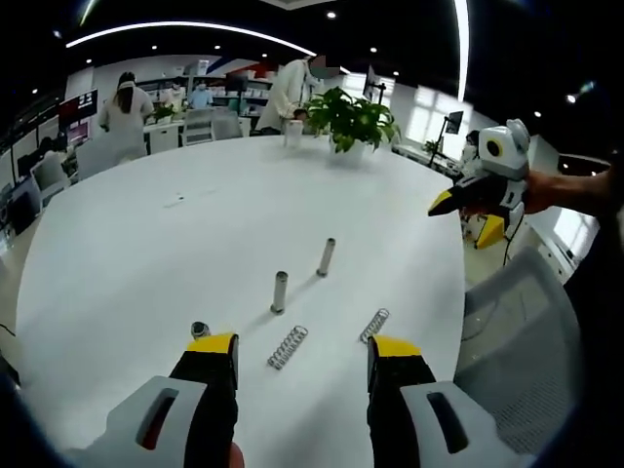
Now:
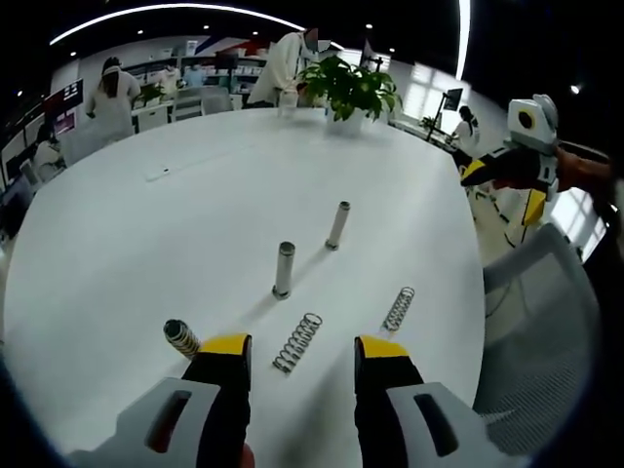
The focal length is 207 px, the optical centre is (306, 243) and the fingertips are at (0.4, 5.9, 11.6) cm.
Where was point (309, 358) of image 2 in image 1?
[298, 359]
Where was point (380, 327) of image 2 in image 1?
[357, 339]
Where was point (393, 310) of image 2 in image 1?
[369, 327]
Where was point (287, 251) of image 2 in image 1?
[282, 278]
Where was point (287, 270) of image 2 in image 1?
[282, 293]
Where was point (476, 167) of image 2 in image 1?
[443, 198]
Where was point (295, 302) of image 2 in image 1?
[288, 317]
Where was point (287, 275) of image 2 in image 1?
[282, 297]
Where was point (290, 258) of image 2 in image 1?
[284, 284]
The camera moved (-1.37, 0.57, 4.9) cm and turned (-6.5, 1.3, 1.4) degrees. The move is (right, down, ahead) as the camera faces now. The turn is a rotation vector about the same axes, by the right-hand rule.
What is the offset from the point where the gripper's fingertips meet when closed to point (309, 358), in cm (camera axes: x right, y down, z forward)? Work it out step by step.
Same point in image 1: (298, 359)
Lens distortion: too large to triangulate
Estimated depth: about 14.1 cm
Right of the camera: about 0.2 cm
Down from the camera: about 8.8 cm
Offset = (right, down, depth) - fingertips = (0.2, 8.8, 14.1) - (0.4, 5.9, 11.6) = (-0.2, 2.9, 2.5) cm
Would the fingertips close on that exact spot? no
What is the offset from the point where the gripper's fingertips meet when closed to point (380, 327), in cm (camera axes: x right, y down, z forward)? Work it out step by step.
Same point in image 1: (357, 339)
Lens distortion: too large to triangulate
Estimated depth: about 16.8 cm
Right of the camera: about 6.7 cm
Down from the camera: about 7.6 cm
Offset = (right, down, depth) - fingertips = (6.7, 7.6, 16.8) - (0.4, 5.9, 11.6) = (6.3, 1.7, 5.2) cm
Would the fingertips close on that exact spot? no
